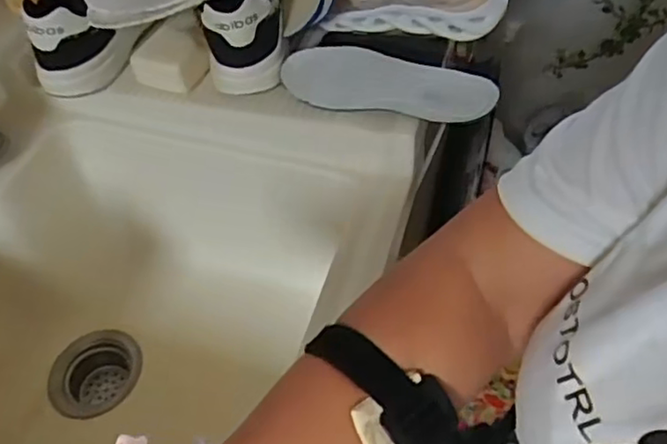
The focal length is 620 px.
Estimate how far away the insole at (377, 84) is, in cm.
65.2
